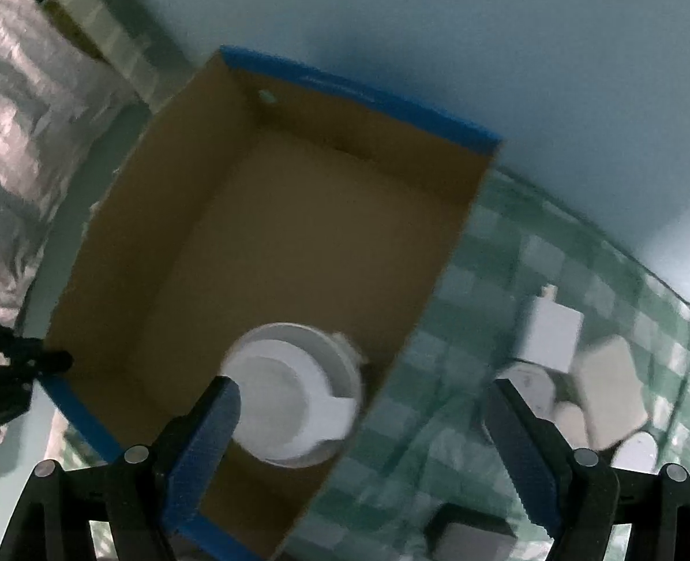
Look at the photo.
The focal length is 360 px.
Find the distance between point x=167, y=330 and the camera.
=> 29.8cm.
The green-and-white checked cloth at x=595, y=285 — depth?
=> 26.0cm.
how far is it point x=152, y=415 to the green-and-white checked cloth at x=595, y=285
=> 41.3cm.
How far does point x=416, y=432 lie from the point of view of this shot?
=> 25.8cm.
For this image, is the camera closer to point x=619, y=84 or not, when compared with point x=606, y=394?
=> Yes.
